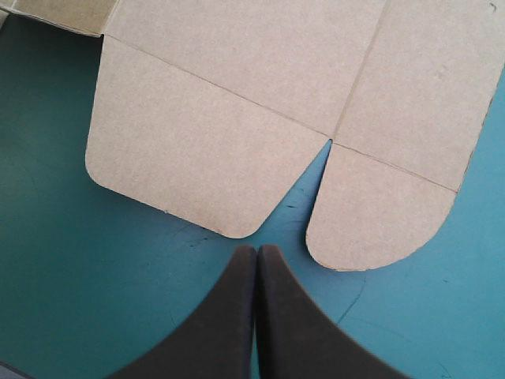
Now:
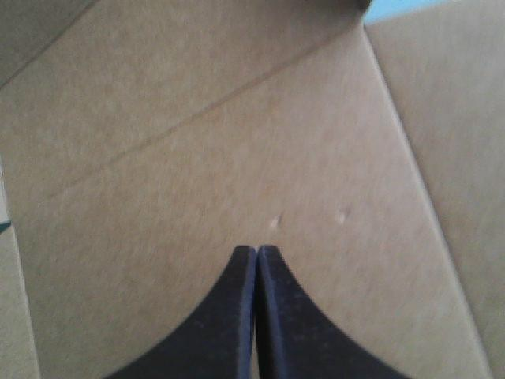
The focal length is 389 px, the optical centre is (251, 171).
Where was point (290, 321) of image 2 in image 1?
on the gripper
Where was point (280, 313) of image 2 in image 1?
on the gripper
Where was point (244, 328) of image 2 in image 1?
on the gripper
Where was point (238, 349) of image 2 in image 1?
on the gripper
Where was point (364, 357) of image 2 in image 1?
on the gripper
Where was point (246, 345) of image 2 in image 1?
on the gripper
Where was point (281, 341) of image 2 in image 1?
on the gripper
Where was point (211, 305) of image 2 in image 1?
on the gripper
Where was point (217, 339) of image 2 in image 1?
on the gripper
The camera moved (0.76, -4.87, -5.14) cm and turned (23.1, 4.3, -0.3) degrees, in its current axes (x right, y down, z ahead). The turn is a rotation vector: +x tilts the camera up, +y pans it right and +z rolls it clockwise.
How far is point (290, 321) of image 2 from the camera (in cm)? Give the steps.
Same point in image 1: it moves with the camera, so can't triangulate
Depth by eye ≈ 7.8 cm
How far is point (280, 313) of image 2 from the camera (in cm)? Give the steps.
Same point in image 1: it moves with the camera, so can't triangulate
Depth by eye ≈ 8.2 cm
